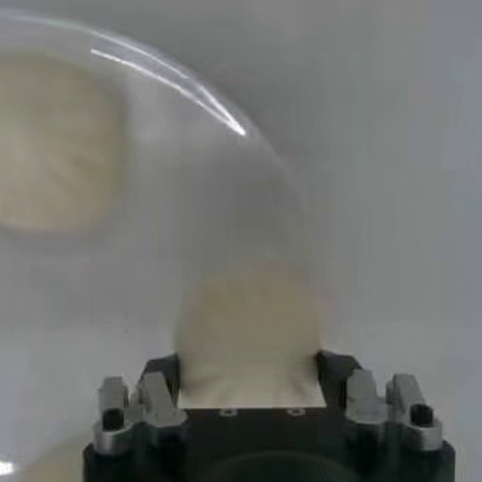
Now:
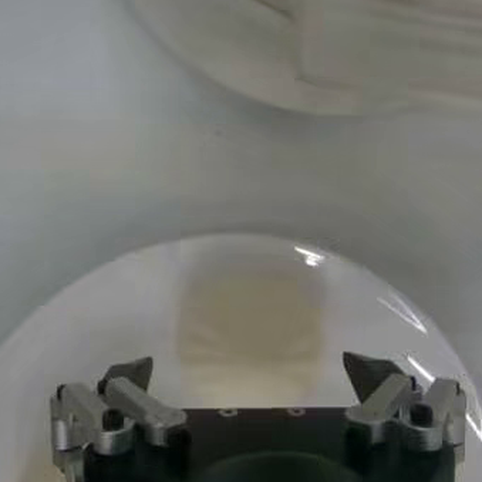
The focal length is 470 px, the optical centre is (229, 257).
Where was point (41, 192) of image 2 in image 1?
out of view
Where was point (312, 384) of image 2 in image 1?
[119, 201]
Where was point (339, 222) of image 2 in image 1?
[146, 23]
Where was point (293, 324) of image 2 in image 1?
[90, 128]
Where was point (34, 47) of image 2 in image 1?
out of view
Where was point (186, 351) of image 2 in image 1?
out of view
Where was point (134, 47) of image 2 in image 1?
out of view
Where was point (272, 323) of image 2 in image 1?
[63, 126]
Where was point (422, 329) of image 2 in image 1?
[237, 128]
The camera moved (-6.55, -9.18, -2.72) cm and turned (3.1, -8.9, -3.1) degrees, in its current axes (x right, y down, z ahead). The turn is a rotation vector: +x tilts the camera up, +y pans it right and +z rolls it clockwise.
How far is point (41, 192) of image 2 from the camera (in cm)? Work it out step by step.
In image 1: out of view, so can't triangulate
Depth by eye ≈ 26.5 cm
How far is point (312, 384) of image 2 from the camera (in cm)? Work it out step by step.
In image 1: (119, 201)
Lens distortion: small
With the camera's turn undone = (119, 201) rotated by (-3.1, 8.9, 3.1) degrees = (197, 224)
Shift in y = 224 - 384 = -160 px
Pixels from centre = 224 - 257 = -33 px
Depth = (focal length × move down - pixels from centre × move ahead) / shift = (470 × (-9.18) - (-33) × (-2.72)) / (-160) = (-4314.6 - 89.76) / (-160) = -4404.36 / (-160) = 27.5 cm
